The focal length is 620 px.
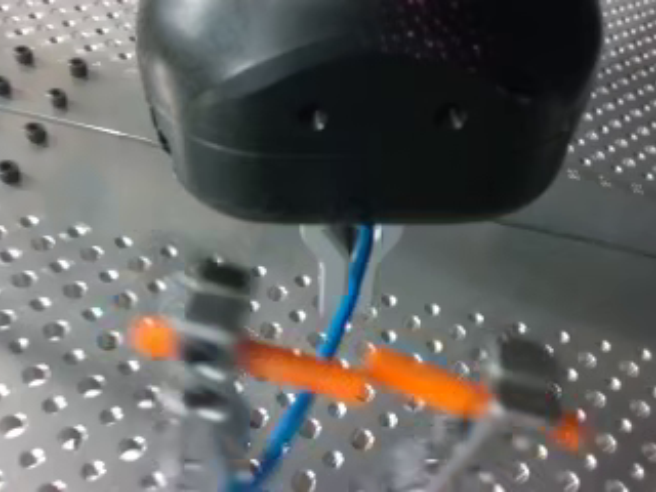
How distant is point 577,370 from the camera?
275 mm

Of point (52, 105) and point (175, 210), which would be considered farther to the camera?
point (52, 105)

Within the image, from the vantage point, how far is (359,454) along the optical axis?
22.6 centimetres

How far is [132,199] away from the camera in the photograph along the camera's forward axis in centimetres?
28.5

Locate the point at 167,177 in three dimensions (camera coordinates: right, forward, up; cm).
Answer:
(-7.8, 30.0, 3.3)

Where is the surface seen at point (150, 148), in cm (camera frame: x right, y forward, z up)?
(-8.9, 31.2, 4.9)

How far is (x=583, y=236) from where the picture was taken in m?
0.339

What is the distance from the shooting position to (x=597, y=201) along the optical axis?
1.188ft

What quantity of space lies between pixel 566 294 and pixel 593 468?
3.49 inches

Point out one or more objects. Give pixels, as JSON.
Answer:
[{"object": "blue cable", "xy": [329, 343]}]

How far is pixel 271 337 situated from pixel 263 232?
5.7cm

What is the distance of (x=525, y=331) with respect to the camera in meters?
0.285

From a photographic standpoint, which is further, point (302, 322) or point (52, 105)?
point (52, 105)

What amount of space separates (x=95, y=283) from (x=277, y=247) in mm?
82

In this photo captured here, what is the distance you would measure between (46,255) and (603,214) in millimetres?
289

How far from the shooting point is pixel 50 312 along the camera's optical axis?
9.29 inches

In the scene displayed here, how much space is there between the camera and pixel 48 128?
30.5 centimetres

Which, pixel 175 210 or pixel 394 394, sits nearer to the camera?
pixel 394 394
